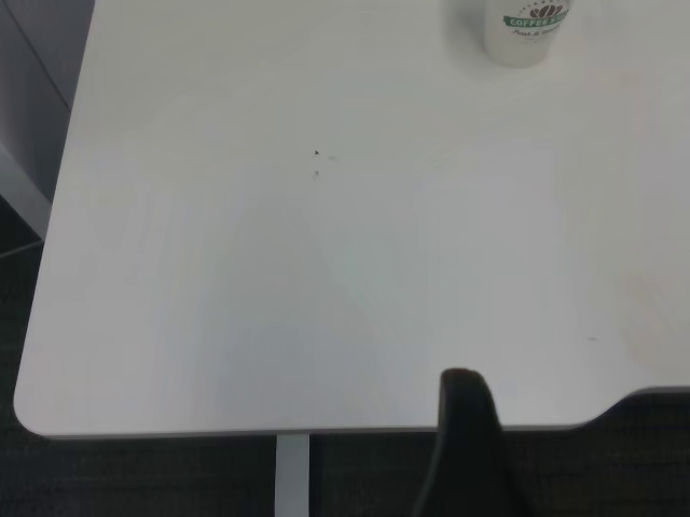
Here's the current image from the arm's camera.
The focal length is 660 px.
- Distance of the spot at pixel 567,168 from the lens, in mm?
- ~551 mm
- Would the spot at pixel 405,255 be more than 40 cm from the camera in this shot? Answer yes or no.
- yes
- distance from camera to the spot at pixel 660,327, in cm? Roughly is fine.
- ~49 cm
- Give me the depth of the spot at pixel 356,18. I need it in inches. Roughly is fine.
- ~25 in
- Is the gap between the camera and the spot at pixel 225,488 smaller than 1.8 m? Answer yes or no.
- yes
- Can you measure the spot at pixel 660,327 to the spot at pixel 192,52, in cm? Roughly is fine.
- ~47 cm
